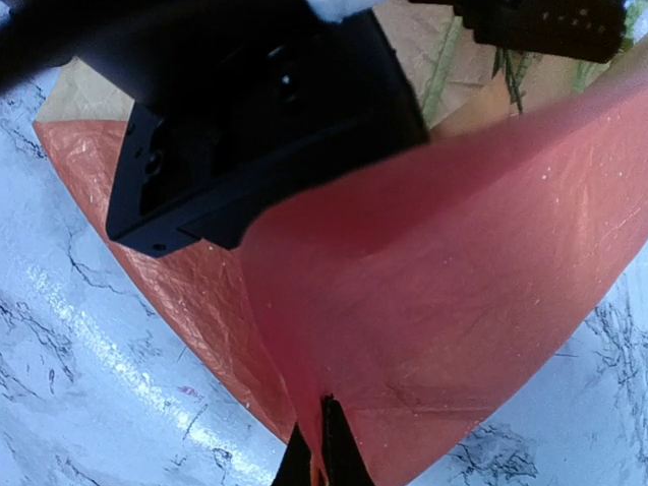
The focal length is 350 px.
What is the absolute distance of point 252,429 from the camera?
0.462 ft

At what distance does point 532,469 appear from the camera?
0.171 m

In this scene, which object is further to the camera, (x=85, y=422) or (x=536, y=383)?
(x=536, y=383)

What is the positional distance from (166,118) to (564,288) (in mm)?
230

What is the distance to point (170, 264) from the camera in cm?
13.5

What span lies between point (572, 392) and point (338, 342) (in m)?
0.177

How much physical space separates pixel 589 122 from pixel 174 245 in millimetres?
273

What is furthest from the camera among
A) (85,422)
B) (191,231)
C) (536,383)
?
(536,383)

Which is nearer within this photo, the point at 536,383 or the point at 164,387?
the point at 164,387

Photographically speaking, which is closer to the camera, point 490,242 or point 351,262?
point 351,262

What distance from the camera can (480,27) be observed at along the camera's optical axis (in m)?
0.071

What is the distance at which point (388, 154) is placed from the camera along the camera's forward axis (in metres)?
0.053

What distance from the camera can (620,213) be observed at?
204 millimetres

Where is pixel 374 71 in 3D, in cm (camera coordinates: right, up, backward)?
(0.8, 2.6, -4.8)

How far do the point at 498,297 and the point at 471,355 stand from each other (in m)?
0.035

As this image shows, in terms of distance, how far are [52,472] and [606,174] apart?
15.70 inches

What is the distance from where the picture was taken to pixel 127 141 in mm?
74

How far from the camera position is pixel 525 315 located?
7.03 inches

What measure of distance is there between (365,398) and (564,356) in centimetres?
14.0

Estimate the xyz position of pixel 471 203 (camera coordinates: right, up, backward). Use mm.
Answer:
(79, 21, -175)

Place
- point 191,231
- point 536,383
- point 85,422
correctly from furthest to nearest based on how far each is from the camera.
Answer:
point 536,383 → point 85,422 → point 191,231

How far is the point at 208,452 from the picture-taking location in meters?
0.135

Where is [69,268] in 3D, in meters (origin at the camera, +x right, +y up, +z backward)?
(-0.116, -0.012, -0.130)
